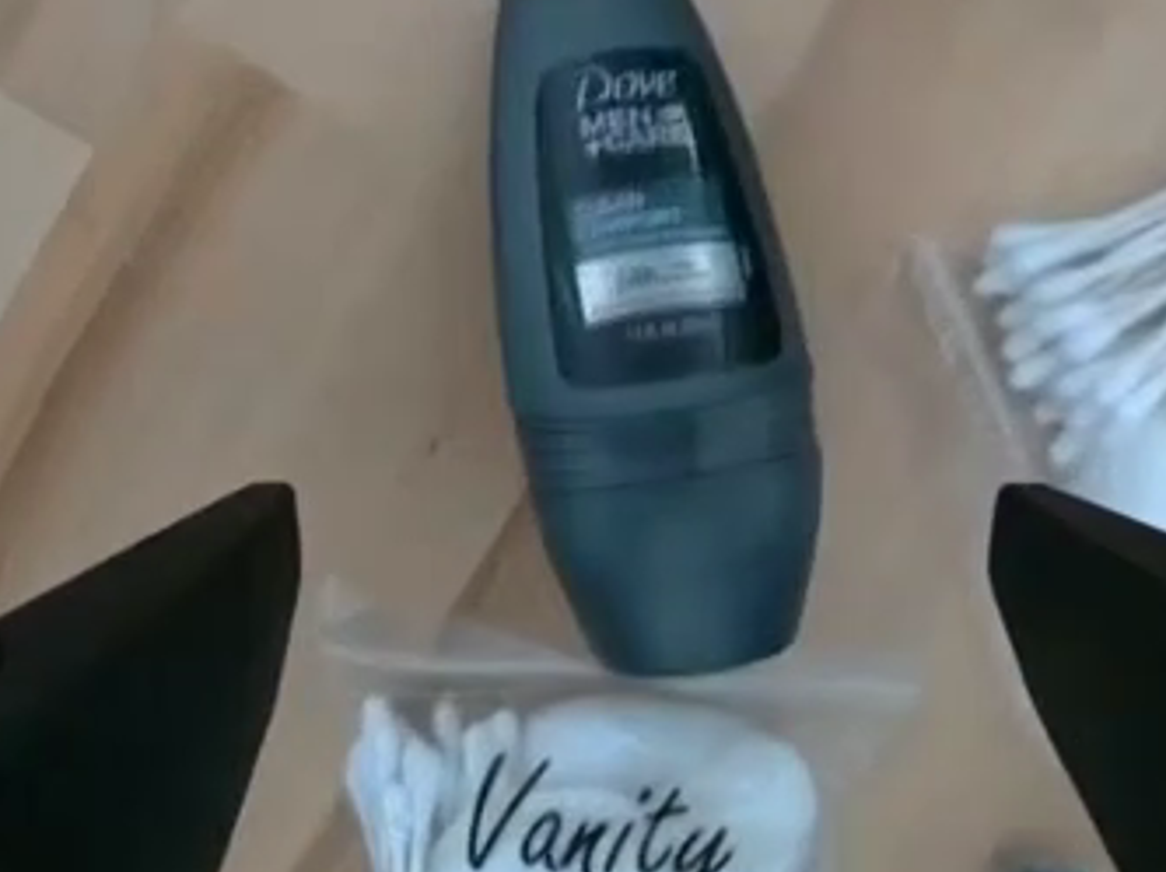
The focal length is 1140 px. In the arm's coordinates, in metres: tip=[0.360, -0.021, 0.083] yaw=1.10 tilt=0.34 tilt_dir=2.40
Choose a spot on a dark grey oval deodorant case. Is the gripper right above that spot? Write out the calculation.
Dark grey oval deodorant case: at (649, 316)
Where the gripper would land: (591, 475)
Gap right in the picture ≈ 0.008 m
Gap up in the picture ≈ 0.022 m
Picture right, in the arm's axes = (cos(yaw), sin(yaw)) = (cos(1.10), sin(1.10)) = (0.454, 0.891)
Picture up, in the arm's axes = (-sin(yaw), cos(yaw)) = (-0.891, 0.454)
Move = gap right * picture right + gap up * picture up = 0.008 * (0.454, 0.891) + 0.022 * (-0.891, 0.454) = (-0.016, 0.017) m
Target = tip + move = (0.360, -0.021) + (-0.016, 0.017) = (0.344, -0.004) m
Distance to move = sqrt((-0.016)^2 + 0.017^2) = 0.023 m
Lined up (within 0.02 m)? 0.023 >= 0.02, so no
